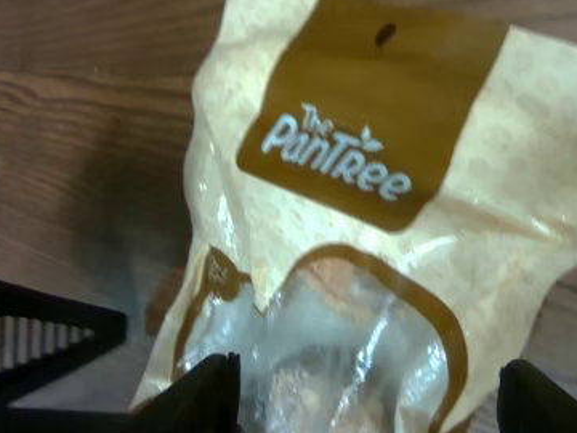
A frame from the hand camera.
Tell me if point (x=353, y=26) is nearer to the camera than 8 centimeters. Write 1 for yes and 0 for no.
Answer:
0
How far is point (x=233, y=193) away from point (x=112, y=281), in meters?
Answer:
The distance is about 0.126 meters.
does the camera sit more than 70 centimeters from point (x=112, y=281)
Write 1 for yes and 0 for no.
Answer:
0
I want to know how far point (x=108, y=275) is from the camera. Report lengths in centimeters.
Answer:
Its depth is about 27.8 centimeters.
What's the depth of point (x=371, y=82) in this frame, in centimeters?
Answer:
I'd estimate 14.3 centimeters.
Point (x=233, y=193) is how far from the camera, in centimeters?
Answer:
It's about 17.7 centimeters away.
